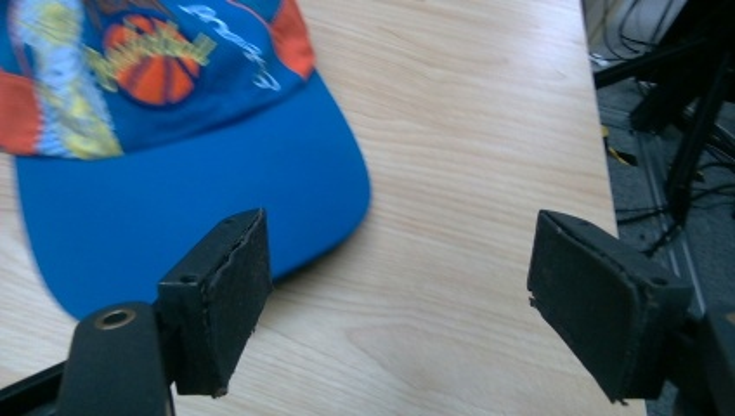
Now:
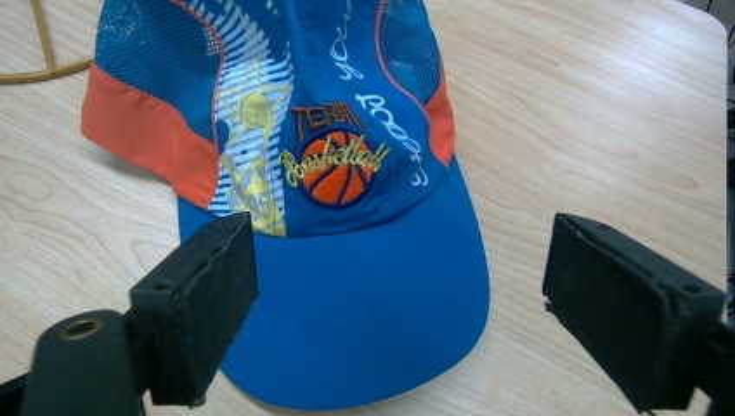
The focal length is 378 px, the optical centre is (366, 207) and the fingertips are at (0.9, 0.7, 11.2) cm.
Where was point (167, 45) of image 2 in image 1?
out of view
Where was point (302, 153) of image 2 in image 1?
[102, 43]
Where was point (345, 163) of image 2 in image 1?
[161, 55]
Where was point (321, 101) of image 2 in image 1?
out of view
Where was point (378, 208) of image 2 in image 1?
[217, 108]
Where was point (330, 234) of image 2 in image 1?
[169, 142]
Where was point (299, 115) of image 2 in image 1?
[92, 4]
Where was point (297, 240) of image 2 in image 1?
[132, 155]
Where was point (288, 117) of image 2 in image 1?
[82, 10]
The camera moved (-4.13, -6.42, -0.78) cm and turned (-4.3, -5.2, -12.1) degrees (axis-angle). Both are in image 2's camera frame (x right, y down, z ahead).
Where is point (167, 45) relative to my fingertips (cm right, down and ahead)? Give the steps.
Same point in image 1: out of view, so can't triangulate
Depth ≈ 17.4 cm
Right of the camera = (x - centre x) × depth / focal length = (167 - 366) × 17.4 / 378 = -9.2 cm
Down from the camera = (y - centre y) × depth / focal length = (45 - 207) × 17.4 / 378 = -7.5 cm
From the fingertips = (right, down, depth) - fingertips = (-9.2, -7.5, 17.4) - (0.9, 0.7, 11.2) = (-10.1, -8.2, 6.2) cm
Is that point where the fingertips would close? no
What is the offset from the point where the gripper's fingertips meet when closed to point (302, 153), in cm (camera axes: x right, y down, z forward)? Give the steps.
Same point in image 1: (102, 43)
Lens distortion: small
Corrected for the turn = (102, 43) rotated by (4.3, 5.2, 12.1) degrees = (182, -30)
Shift in y = -30 - 153 = -183 px
Pixels from centre = -30 - 207 = -237 px
Depth = (focal length × move down - pixels from centre × move ahead) / shift = (378 × (-6.42) - (-237) × (-0.78)) / (-183) = (-2426.76 - 184.86) / (-183) = -2611.62 / (-183) = 14.3 cm
Right of the camera = (x - centre x) × depth / focal length = (302 - 366) × 14.3 / 378 = -2.4 cm
Down from the camera = (y - centre y) × depth / focal length = (153 - 207) × 14.3 / 378 = -2.0 cm
From the fingertips = (right, down, depth) - fingertips = (-2.4, -2.0, 14.3) - (0.9, 0.7, 11.2) = (-3.3, -2.7, 3.1) cm
Is that point where the fingertips would close? no
